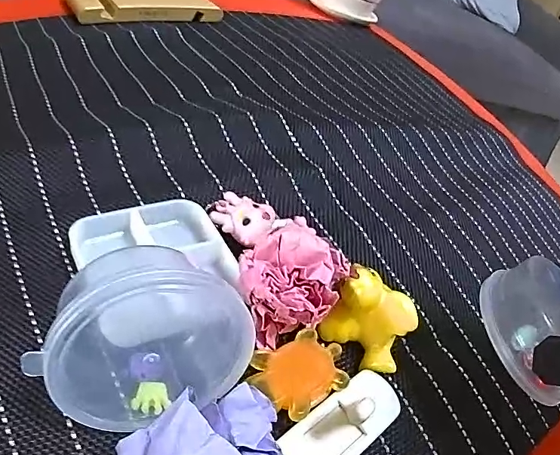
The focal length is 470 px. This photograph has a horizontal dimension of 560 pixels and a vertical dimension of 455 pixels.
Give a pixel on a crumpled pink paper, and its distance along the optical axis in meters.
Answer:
[287, 282], 0.153 meters

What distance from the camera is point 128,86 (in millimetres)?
275

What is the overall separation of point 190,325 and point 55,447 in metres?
0.06

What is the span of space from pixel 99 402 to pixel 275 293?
2.65 inches

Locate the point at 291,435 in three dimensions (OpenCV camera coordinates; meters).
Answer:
(0.005, 0.066, 0.139)

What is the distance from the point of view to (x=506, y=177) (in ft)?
1.22

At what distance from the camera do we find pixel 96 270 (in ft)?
0.37

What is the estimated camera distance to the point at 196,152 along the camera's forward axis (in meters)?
0.23

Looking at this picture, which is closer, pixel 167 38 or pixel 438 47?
pixel 167 38

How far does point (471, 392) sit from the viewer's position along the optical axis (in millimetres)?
190

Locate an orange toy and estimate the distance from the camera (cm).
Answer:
(298,372), 15.5 cm

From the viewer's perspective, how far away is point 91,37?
12.56 inches

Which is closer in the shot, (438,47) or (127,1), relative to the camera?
(127,1)

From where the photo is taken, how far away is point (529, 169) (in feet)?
1.35

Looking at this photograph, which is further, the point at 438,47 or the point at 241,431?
the point at 438,47

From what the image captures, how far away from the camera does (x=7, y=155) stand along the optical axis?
0.630 feet

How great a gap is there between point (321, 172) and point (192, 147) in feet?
0.24

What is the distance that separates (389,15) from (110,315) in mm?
906

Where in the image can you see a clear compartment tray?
(151,229)

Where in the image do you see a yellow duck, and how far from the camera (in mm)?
(371, 311), 172 mm

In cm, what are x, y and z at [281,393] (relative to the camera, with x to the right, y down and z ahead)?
(0.1, 5.5, 14.7)
